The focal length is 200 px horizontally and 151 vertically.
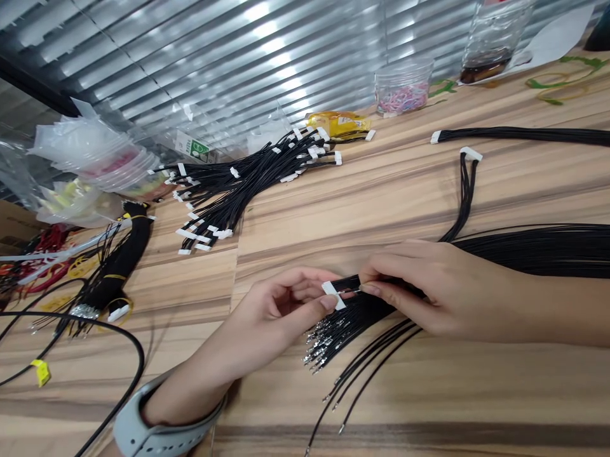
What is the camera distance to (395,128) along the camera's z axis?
311 millimetres

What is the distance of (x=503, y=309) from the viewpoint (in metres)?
0.10

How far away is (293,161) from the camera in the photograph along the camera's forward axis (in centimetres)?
30.9

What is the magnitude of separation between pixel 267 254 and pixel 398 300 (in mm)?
163

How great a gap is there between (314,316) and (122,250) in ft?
1.30

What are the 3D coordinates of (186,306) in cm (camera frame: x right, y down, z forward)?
(-14.0, 12.3, 24.9)

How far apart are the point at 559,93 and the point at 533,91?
2.8cm

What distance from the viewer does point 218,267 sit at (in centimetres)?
26.7

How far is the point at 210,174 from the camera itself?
1.276 ft

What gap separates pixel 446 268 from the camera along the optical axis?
10.7cm

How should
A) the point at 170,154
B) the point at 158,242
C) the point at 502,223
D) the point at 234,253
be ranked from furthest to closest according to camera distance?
the point at 170,154, the point at 158,242, the point at 234,253, the point at 502,223

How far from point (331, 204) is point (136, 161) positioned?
390mm

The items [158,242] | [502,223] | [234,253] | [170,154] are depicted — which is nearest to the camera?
[502,223]

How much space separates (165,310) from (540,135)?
0.52m

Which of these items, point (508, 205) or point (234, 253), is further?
point (234, 253)

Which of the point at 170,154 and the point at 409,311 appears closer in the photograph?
the point at 409,311

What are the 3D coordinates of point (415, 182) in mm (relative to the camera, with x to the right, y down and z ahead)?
(134, -74, 232)

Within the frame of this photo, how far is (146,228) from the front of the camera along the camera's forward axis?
39.1cm

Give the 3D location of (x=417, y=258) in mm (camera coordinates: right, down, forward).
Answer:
(72, 26, 124)

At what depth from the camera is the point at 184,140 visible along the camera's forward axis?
1.277 feet

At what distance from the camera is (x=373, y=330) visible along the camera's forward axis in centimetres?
15.8

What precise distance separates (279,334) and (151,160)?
0.48 meters
